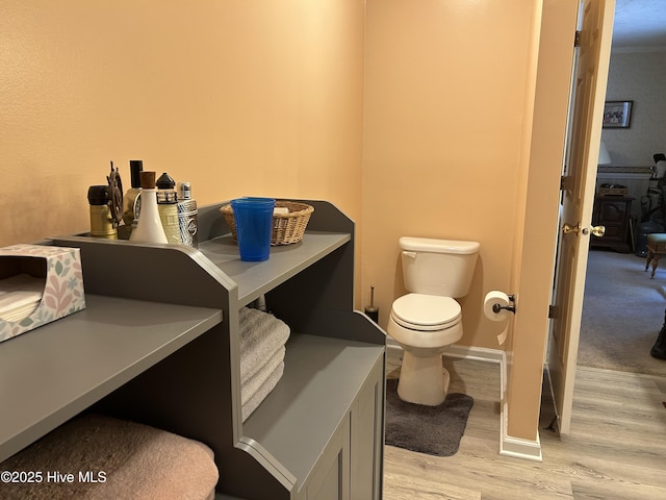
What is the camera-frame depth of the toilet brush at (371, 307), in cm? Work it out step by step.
Opposite edges: (373, 285), (373, 321)
Actual span across the view ≈ 22.7 cm
Span in pixels = 321 − 285 = 36 px
Focal length ≈ 500 px
Distance = focal length × actual span ÷ span in pixels = 500 × 22.7 ÷ 36 = 315.3 cm
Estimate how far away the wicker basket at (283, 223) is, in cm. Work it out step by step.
Opposite edges: (224, 218), (314, 211)
Actual span across the view ≈ 22.6 cm
Span in pixels = √((314 − 224)² + (218 − 211)²) = 90 px
Distance = focal length × actual span ÷ span in pixels = 500 × 22.6 ÷ 90 = 125.6 cm
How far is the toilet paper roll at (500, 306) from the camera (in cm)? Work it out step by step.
Opposite edges: (497, 290), (497, 321)
Actual span across the view ≈ 14.5 cm
Span in pixels = 321 − 290 = 31 px
Distance = focal length × actual span ÷ span in pixels = 500 × 14.5 ÷ 31 = 233.9 cm
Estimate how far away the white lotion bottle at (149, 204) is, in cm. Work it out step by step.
Opposite edges: (148, 170), (148, 243)
Actual span across the view ≈ 13.2 cm
Span in pixels = 243 − 170 = 73 px
Distance = focal length × actual span ÷ span in pixels = 500 × 13.2 ÷ 73 = 90.4 cm
